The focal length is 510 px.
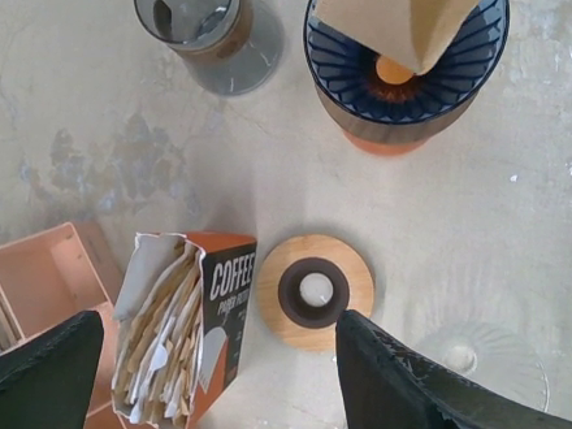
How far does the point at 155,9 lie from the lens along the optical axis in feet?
1.208

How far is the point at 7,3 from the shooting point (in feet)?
1.676

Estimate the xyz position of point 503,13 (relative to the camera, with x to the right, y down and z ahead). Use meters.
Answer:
(0.100, -0.093, 0.245)

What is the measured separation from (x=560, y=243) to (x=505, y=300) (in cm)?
6.3

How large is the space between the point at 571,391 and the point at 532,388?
0.029 meters

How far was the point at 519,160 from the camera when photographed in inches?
16.78

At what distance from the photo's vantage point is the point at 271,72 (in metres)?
0.463

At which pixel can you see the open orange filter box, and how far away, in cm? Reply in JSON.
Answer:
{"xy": [181, 332], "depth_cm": 34.8}

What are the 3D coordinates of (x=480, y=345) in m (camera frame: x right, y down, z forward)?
(0.162, 0.110, 0.431)

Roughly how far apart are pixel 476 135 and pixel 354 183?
0.106 metres

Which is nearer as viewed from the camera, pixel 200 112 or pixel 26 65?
pixel 200 112

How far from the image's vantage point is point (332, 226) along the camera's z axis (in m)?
0.452

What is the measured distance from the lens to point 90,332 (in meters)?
0.129

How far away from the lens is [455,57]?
0.906 feet

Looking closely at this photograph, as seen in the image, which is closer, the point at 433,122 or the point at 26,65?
the point at 433,122

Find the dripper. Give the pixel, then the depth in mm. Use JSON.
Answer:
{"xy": [408, 98], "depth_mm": 284}

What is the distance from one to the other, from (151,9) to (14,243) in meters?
0.232

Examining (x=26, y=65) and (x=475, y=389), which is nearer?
(x=475, y=389)

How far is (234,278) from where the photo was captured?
15.77 inches
